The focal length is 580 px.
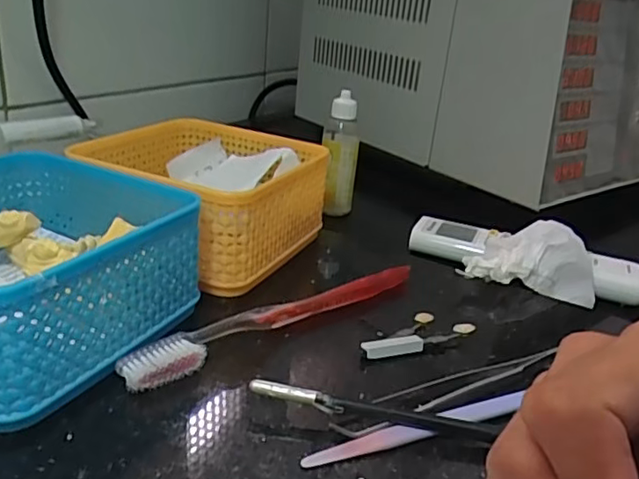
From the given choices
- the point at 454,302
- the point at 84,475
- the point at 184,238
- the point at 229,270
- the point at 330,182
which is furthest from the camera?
the point at 330,182

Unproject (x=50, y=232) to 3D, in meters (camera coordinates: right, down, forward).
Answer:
(-0.163, -0.004, 0.360)

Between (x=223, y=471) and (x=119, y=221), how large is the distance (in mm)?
159

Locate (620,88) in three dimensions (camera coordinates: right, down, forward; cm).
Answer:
(29.4, -14.8, 56.4)

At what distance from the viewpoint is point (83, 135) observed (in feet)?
1.559

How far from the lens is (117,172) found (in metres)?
0.327

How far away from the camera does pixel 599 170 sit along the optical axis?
22.40 inches

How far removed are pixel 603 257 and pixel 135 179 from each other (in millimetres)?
340

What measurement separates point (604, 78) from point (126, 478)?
1.726ft

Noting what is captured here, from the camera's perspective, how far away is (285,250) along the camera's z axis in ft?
1.234

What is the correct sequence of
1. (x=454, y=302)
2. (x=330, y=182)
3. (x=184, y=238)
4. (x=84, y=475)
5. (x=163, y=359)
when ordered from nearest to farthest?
1. (x=84, y=475)
2. (x=163, y=359)
3. (x=184, y=238)
4. (x=454, y=302)
5. (x=330, y=182)

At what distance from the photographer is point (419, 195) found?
0.630 m

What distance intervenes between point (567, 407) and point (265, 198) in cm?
22.9

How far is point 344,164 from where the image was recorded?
1.656 feet

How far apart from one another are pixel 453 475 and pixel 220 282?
0.166m

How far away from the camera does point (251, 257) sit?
13.33 inches

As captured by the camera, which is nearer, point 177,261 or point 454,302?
point 177,261

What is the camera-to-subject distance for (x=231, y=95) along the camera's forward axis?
0.777 metres

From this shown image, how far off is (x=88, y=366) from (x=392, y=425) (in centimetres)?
13.2

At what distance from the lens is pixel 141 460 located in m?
0.224

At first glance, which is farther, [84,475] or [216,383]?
[216,383]

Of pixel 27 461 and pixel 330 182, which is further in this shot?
pixel 330 182

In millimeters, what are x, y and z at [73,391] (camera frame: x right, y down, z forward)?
(-102, 63, 246)
